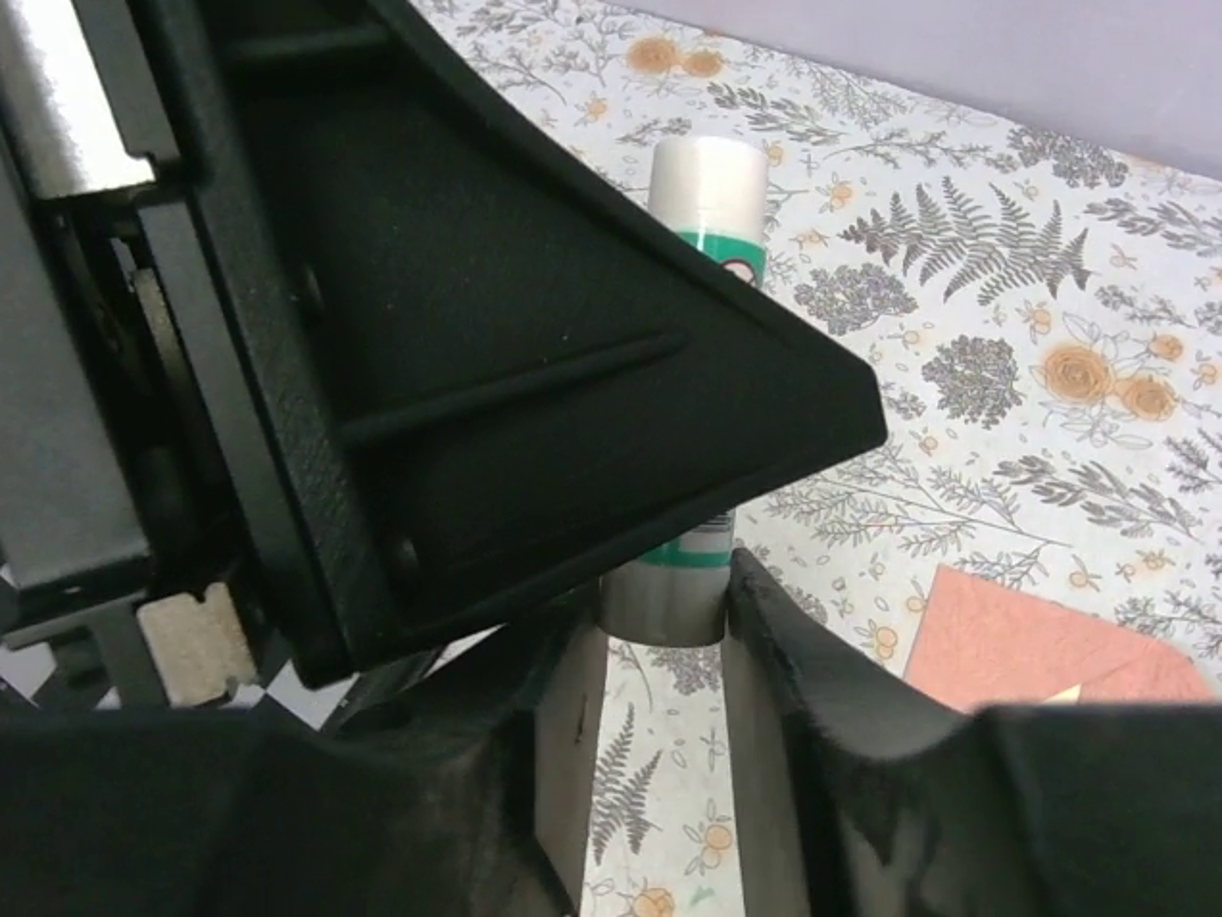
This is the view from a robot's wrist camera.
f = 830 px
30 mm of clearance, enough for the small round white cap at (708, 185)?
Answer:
yes
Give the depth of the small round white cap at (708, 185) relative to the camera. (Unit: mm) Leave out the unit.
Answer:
116
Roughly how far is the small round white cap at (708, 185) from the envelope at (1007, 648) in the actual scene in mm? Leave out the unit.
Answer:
379
